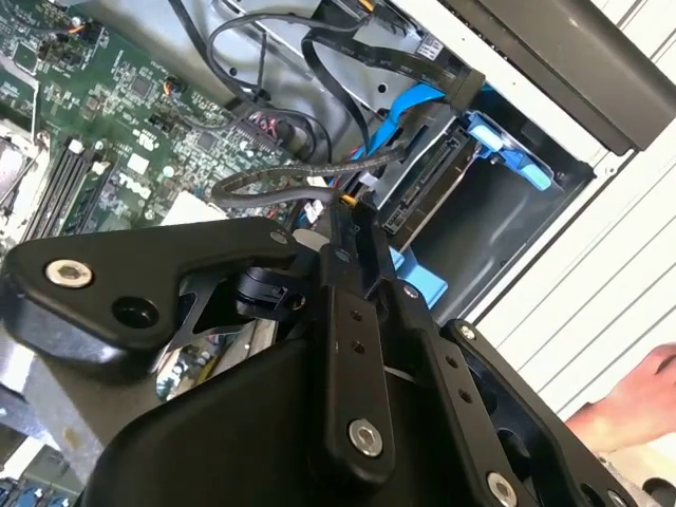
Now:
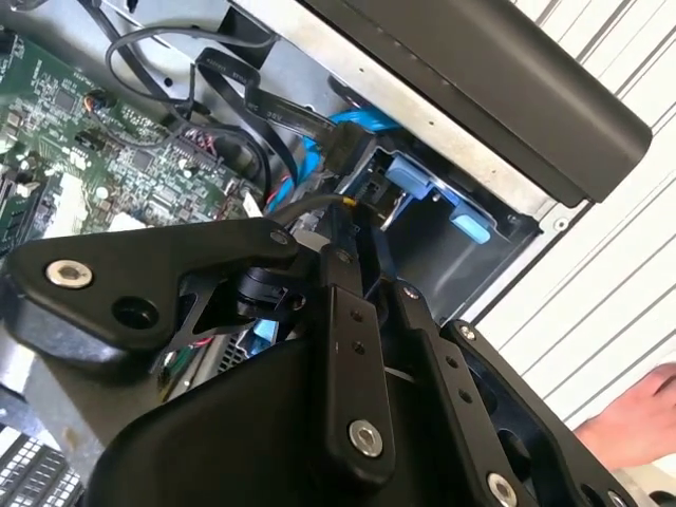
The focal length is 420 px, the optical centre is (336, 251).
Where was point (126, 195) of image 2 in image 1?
[188, 175]
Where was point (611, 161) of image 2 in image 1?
[652, 117]
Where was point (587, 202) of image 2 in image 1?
[633, 151]
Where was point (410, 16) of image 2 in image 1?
out of view
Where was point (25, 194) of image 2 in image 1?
[99, 172]
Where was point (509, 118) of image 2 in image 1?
[575, 80]
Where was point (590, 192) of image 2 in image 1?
[637, 142]
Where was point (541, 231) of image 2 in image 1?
[595, 176]
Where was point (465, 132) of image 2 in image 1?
[540, 92]
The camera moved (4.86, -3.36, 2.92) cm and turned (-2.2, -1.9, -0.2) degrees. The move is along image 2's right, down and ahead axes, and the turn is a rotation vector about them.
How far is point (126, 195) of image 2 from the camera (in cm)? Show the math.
Match in image 1: (188, 175)
Lens distortion: small
Corrected for the turn = (188, 175) rotated by (2.2, 1.9, 0.2) degrees = (203, 159)
Parallax in x = 203 − 126 = 77 px
Pixels from centre = 203 − 336 = -133 px
Depth = (focal length × move right − pixels from centre × move ahead) ÷ parallax = (420 × 4.86 − (-133) × 2.92) ÷ 77 = (2041.2 − (-388.36)) ÷ 77 = 2429.56 ÷ 77 = 31.6 cm
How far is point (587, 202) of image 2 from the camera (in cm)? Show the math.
Match in image 1: (633, 151)
Lens distortion: small
Corrected for the turn = (633, 151) rotated by (2.2, 1.9, 0.2) degrees = (658, 132)
Parallax in x = 658 − 587 = 71 px
Pixels from centre = 658 − 336 = 322 px
Depth = (focal length × move right − pixels from centre × move ahead) ÷ parallax = (420 × 4.86 − 322 × 2.92) ÷ 71 = (2041.2 − 940.24) ÷ 71 = 1100.96 ÷ 71 = 15.5 cm
